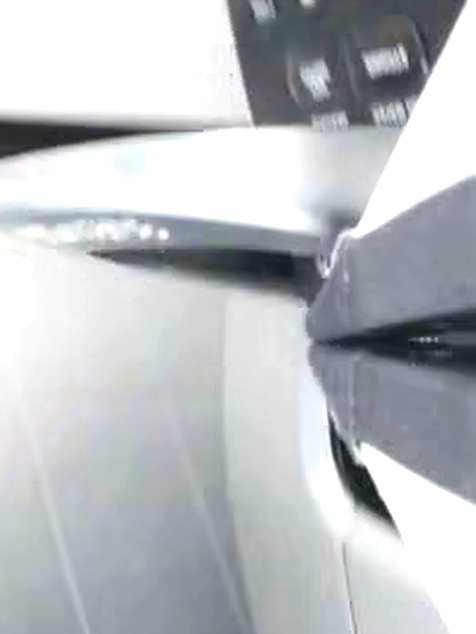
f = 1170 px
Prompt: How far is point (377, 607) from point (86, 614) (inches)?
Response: 3.9

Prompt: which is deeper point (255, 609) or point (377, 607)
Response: point (255, 609)

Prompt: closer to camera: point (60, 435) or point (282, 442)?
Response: point (282, 442)

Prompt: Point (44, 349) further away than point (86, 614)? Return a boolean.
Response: true

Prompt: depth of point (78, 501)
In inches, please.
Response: 13.4

